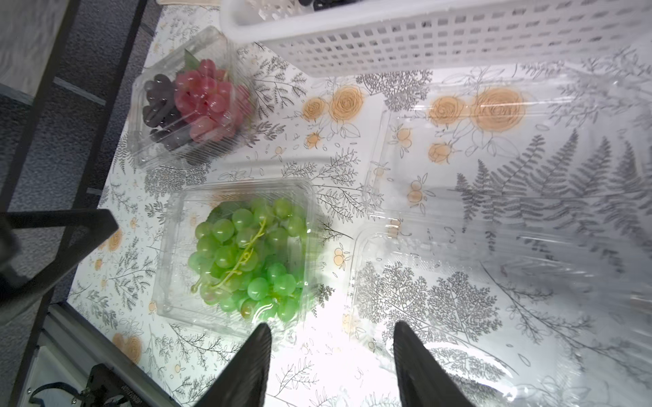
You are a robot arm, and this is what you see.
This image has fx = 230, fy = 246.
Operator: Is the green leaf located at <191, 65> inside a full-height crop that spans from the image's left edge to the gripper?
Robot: Yes
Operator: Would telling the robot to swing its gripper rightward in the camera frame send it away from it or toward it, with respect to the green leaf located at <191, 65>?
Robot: Away from it
